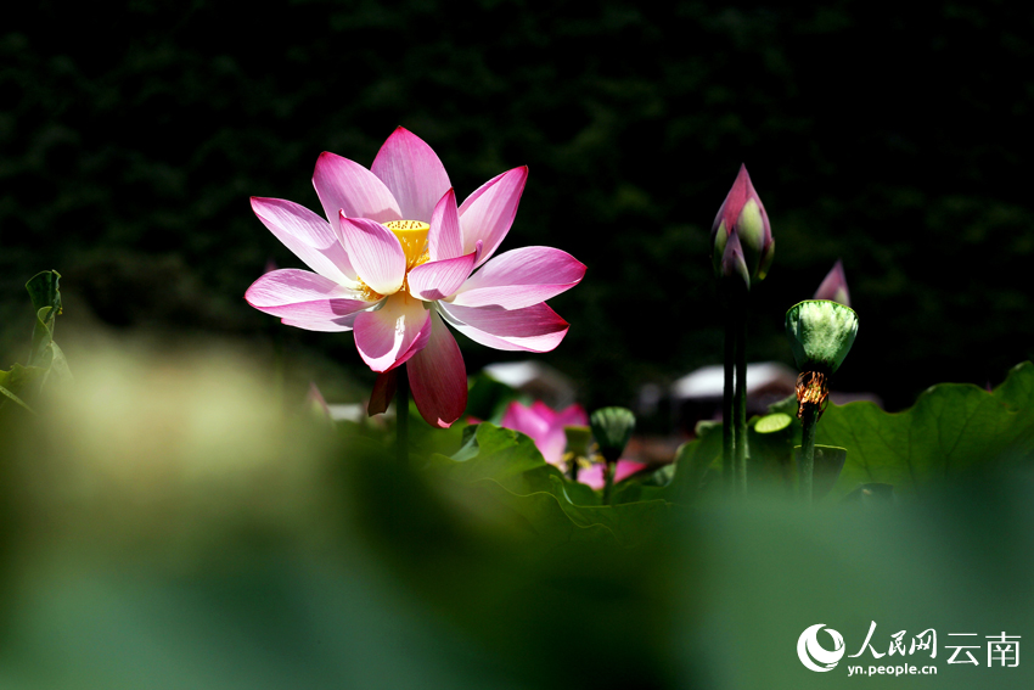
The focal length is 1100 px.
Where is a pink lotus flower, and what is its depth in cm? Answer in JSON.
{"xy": [412, 269], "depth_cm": 73.3}
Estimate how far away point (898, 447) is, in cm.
81.4
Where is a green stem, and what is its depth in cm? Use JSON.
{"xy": [740, 398], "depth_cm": 75.0}
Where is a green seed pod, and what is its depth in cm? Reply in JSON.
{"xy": [820, 334], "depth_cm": 68.2}
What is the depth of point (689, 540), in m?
0.50
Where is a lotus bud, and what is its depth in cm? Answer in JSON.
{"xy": [742, 231], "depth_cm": 78.8}
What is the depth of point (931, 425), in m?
0.80
